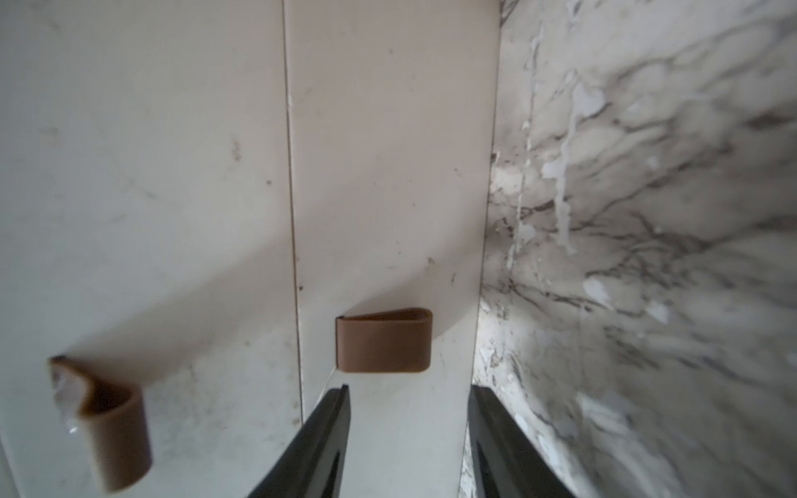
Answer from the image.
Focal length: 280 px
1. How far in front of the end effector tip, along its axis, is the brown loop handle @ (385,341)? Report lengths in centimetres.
Approx. 1.5 cm.
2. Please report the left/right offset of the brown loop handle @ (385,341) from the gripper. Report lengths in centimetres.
0.6 cm left to line up with the brown loop handle @ (385,341).
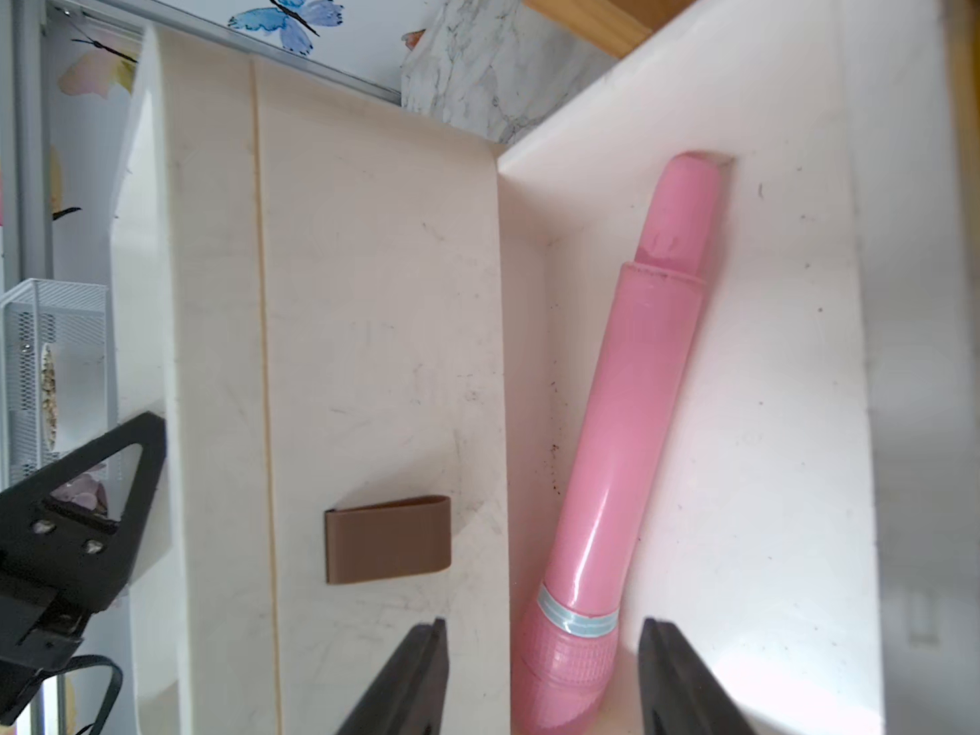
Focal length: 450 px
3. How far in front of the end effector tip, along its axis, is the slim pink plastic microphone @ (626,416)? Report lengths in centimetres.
Approx. 9.2 cm.
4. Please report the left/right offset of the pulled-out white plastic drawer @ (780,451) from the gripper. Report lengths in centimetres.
8.8 cm right to line up with the pulled-out white plastic drawer @ (780,451).
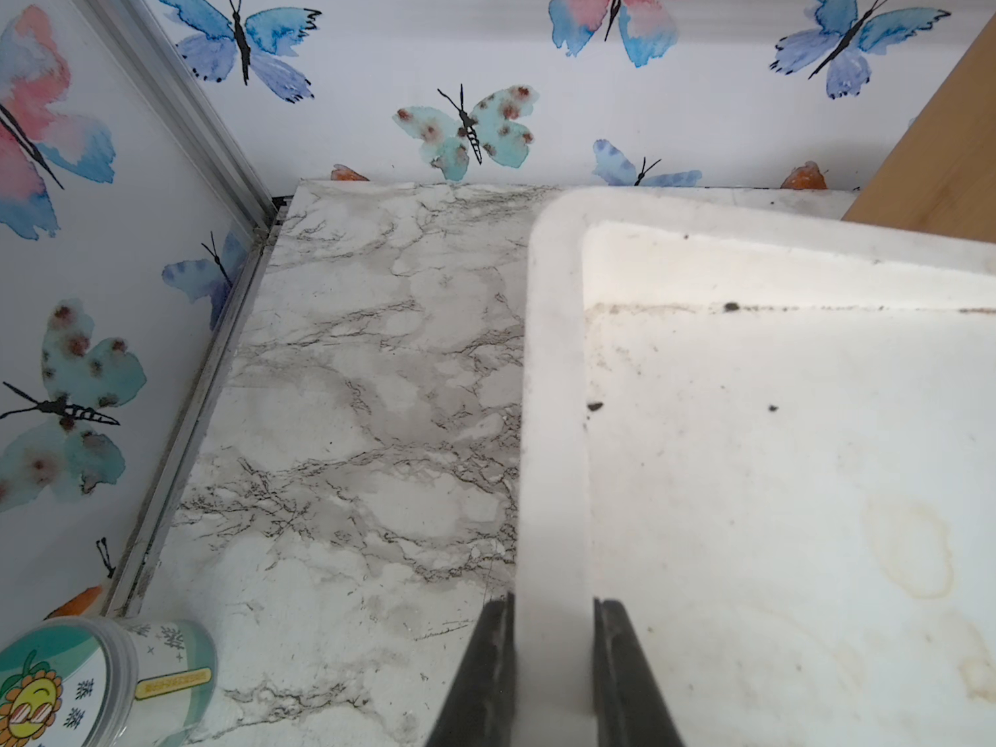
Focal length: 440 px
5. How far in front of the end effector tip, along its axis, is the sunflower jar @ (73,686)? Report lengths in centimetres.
Approx. 7.5 cm.
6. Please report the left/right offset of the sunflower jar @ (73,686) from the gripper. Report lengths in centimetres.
25.1 cm left to line up with the sunflower jar @ (73,686).
